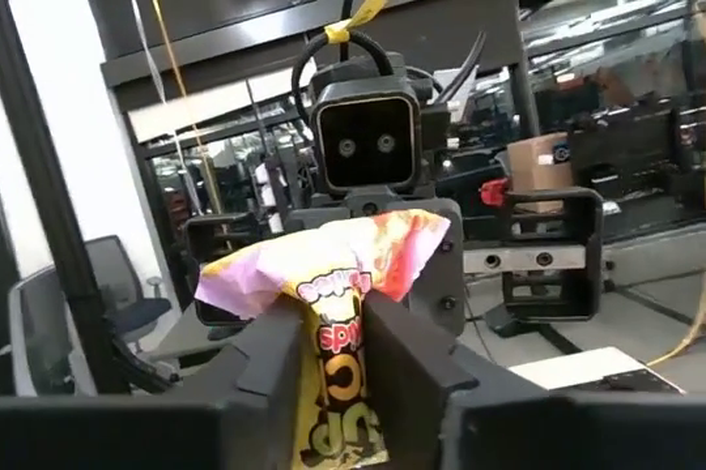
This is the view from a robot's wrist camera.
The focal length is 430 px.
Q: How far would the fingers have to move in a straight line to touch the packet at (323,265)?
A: 0.6 inches
